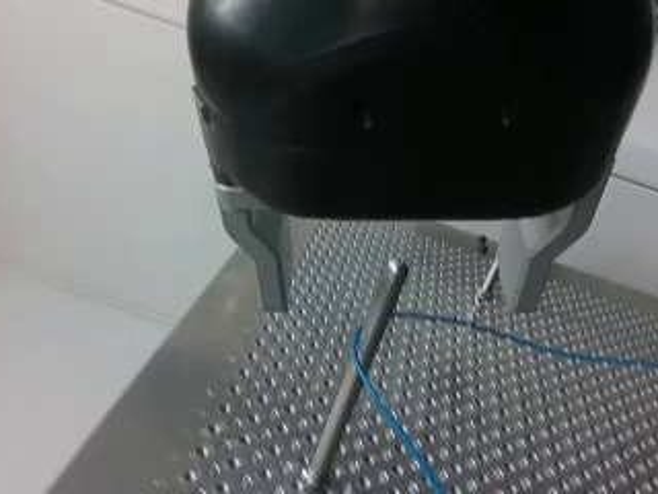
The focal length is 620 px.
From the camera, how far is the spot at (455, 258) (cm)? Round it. 72 cm
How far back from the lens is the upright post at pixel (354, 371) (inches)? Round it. 13 in
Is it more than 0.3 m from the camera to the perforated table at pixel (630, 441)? Yes
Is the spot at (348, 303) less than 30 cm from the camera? No
